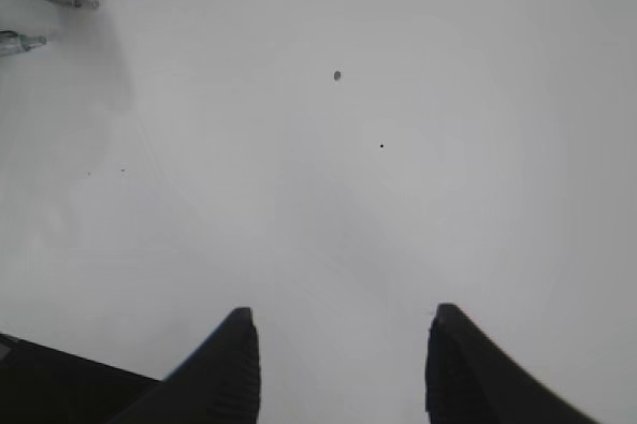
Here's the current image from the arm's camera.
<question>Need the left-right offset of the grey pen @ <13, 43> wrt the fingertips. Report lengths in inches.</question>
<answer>left 8.2 in</answer>
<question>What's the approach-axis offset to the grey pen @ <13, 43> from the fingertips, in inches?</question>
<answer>10.5 in</answer>
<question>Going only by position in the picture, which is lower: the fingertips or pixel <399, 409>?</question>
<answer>pixel <399, 409></answer>
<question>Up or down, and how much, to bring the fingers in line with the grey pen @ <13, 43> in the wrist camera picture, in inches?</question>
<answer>up 1.1 in</answer>
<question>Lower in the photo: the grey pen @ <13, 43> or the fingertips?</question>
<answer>the fingertips</answer>
